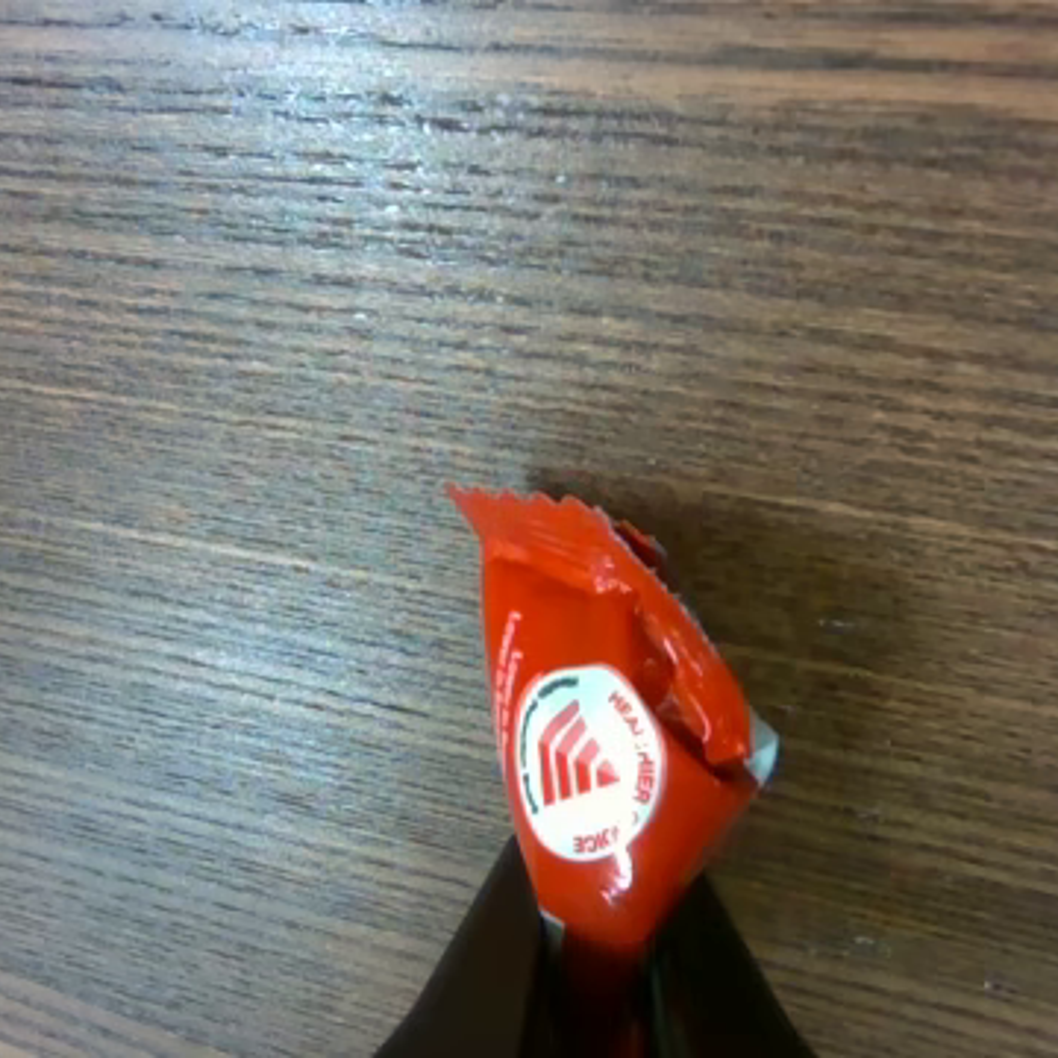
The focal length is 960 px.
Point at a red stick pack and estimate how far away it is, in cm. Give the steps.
Pixel: (639, 750)
Edges: (502, 752), (748, 707)
Apparent size = √((748 - 502)² + (752 - 707)²) = 250 px
Real size ≈ 2.0 cm
Depth = focal length · real size / apparent size = 960 · 2.0 / 250 = 7.7 cm
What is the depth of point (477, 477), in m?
0.090
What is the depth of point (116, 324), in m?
0.096
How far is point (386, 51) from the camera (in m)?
0.080
